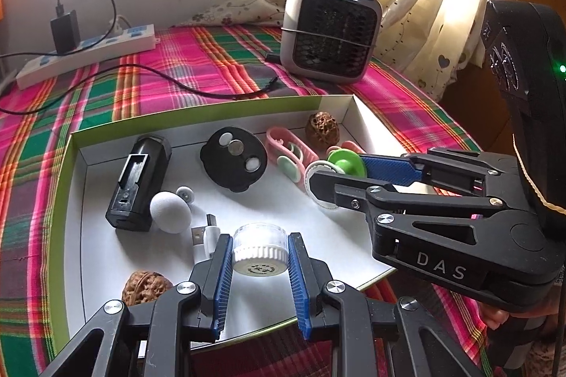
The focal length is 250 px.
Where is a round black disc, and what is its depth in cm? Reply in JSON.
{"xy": [234, 158], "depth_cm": 16.0}
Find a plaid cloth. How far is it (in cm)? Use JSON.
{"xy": [180, 59], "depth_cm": 29.0}
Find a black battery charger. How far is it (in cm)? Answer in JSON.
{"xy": [139, 186], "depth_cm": 13.2}
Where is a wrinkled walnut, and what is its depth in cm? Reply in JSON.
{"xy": [146, 287], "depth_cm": 9.4}
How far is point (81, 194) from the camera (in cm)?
13.9
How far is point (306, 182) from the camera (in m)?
0.160
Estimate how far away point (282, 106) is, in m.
0.190
